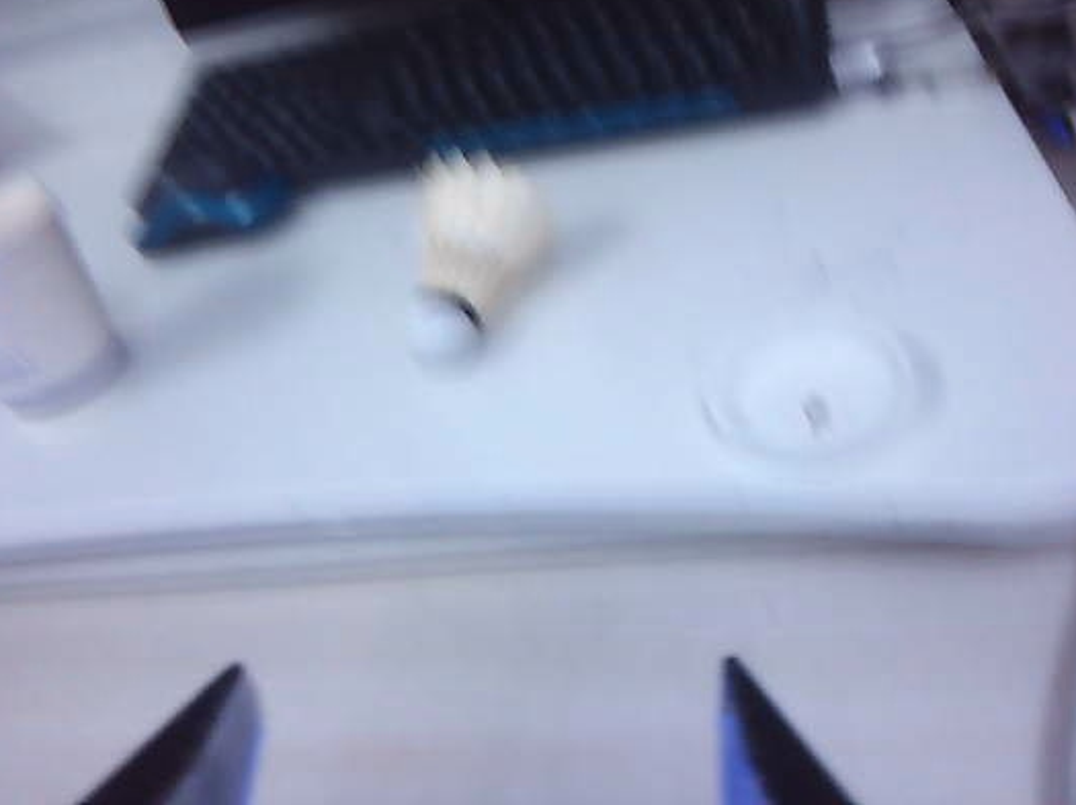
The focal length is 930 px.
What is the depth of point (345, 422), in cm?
37.6
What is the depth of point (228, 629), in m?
0.377
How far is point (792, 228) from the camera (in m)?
0.411
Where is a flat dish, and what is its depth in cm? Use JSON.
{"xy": [812, 392], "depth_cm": 31.9}
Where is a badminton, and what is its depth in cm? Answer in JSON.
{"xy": [472, 259], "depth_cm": 39.7}
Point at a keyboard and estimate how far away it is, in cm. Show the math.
Location: (511, 78)
Opposite edges: (161, 161), (822, 9)
Size in pixels = √((822 - 161)² + (161 - 9)²) = 678 px
Physical size ≈ 42.5 cm
Depth = focal length · physical size / size in pixels = 930 · 42.5 / 678 = 58.3 cm
